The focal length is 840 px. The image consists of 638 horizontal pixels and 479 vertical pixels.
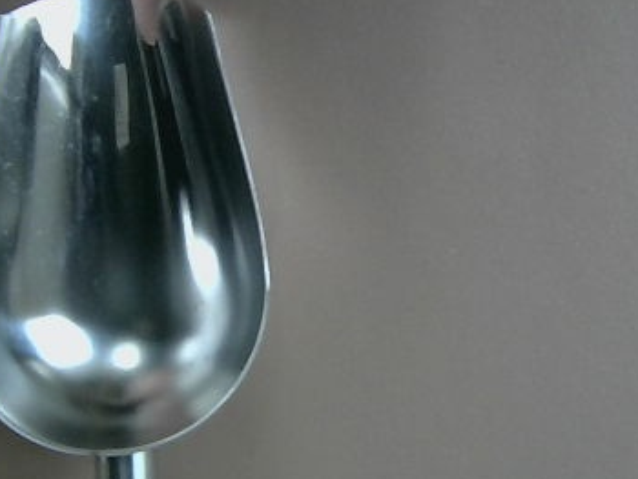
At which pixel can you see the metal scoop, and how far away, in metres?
[112, 277], 0.260 metres

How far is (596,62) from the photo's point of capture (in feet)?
0.880

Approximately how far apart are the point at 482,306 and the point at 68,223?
0.136 meters

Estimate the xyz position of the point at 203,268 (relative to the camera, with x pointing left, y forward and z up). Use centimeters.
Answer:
(3.5, 25.9, -0.9)

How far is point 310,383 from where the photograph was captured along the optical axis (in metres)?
0.290

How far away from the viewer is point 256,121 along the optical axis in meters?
0.277

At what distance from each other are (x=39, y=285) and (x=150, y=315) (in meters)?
0.035

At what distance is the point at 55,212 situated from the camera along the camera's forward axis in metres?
0.260

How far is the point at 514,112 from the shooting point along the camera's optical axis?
272mm

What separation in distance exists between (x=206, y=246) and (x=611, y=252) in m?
0.133

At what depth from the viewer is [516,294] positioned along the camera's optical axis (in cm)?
28.1

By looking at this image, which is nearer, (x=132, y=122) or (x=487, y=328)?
(x=132, y=122)

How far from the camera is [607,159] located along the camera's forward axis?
272 millimetres

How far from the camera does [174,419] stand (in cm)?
25.7

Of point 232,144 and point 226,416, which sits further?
point 226,416

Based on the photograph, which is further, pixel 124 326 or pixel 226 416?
pixel 226 416

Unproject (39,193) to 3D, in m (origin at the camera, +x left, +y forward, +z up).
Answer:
(0.084, 0.260, 0.014)

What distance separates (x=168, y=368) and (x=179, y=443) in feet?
0.152
